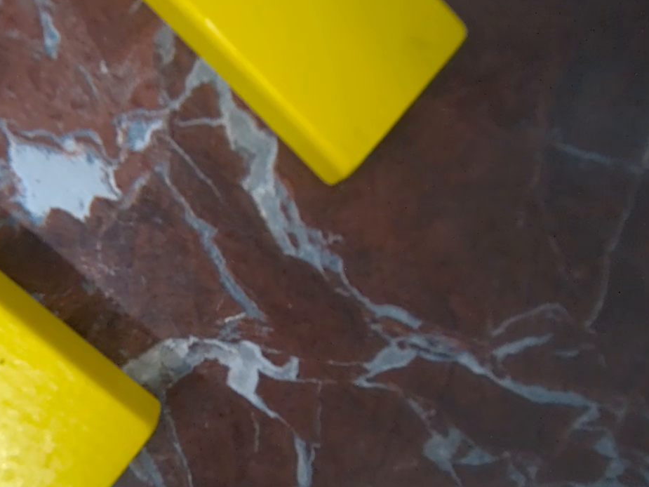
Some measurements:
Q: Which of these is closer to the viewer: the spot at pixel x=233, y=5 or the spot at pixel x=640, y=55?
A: Out of the spot at pixel x=233, y=5 and the spot at pixel x=640, y=55, closest to the camera is the spot at pixel x=233, y=5.
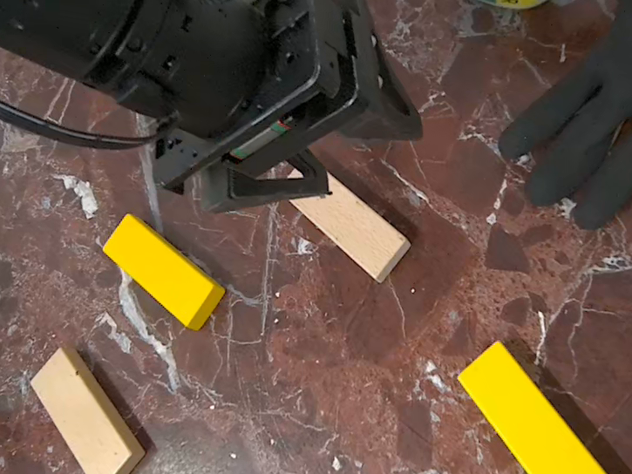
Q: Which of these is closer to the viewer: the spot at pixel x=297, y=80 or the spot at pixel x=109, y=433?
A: Out of the spot at pixel x=297, y=80 and the spot at pixel x=109, y=433, closest to the camera is the spot at pixel x=297, y=80.
